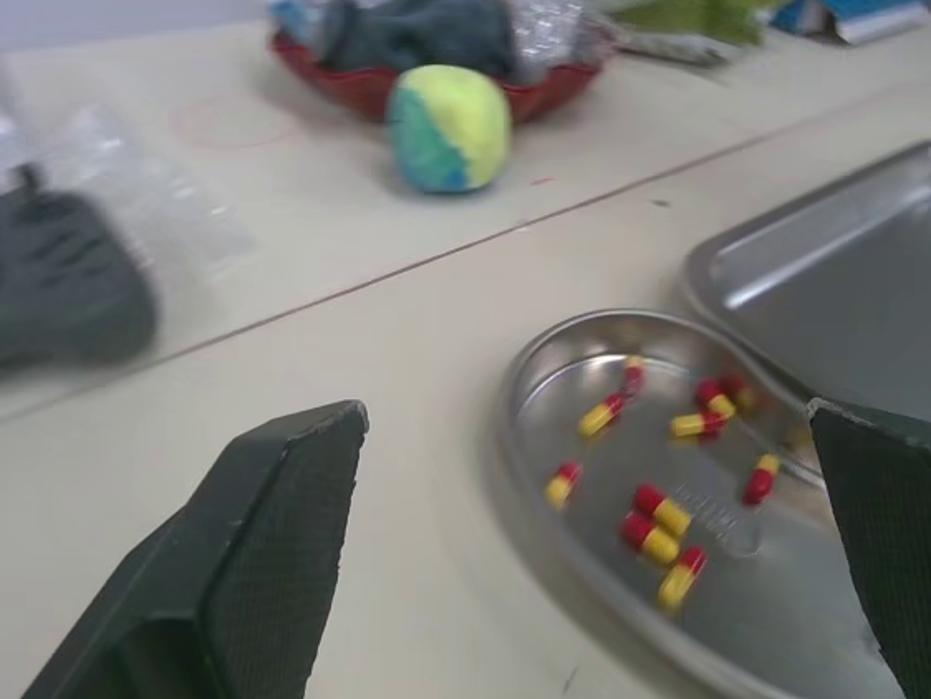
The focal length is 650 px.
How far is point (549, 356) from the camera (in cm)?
25.8
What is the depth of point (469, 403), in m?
0.252
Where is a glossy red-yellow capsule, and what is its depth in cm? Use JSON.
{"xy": [653, 502], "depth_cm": 22.1}
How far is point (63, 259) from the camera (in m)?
0.236
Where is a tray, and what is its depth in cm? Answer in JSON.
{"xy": [771, 626], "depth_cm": 19.7}
